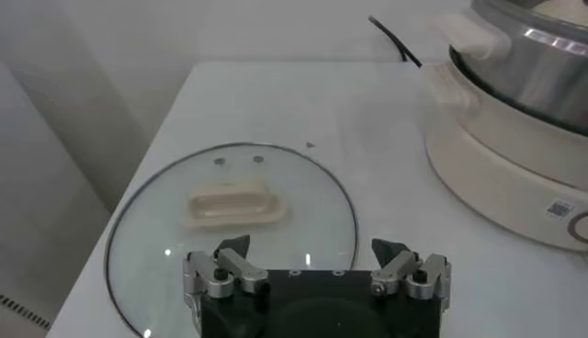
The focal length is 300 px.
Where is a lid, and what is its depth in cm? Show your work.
Pixel: (190, 209)
Endpoints: (107, 283), (337, 181)
Span in pixels = √((337 − 107)² + (283 − 181)²) = 252 px
Real span ≈ 28.5 cm
Distance from the camera = focal length × real span ÷ span in pixels = 300 × 28.5 ÷ 252 = 33.9 cm
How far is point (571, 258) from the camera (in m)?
0.33
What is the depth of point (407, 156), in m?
0.44
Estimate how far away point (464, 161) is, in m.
0.36
